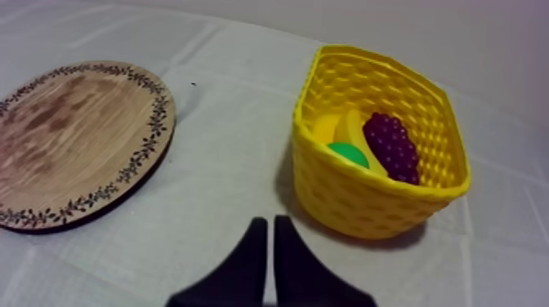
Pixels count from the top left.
Input: Estimate how far point (171, 162) lies from point (289, 137) in the physical scene.
Output: 150 millimeters
Input: Let me know the depth of point (116, 201).
Output: 289 millimeters
Input: Estimate depth: point (146, 176).
Output: 317 millimeters
Input: Of point (171, 162) and point (287, 53), which has the smaller depth?
Output: point (171, 162)
Input: How long would a straight line from point (146, 176) to point (116, 201) be?
Output: 44 millimeters
Input: So how far away from us is point (289, 137) in this picture?
Output: 402 millimeters
Input: Please report the distance between the lens and point (307, 64).
Output: 541 millimeters
Input: depth of point (79, 117)
Output: 354 millimeters
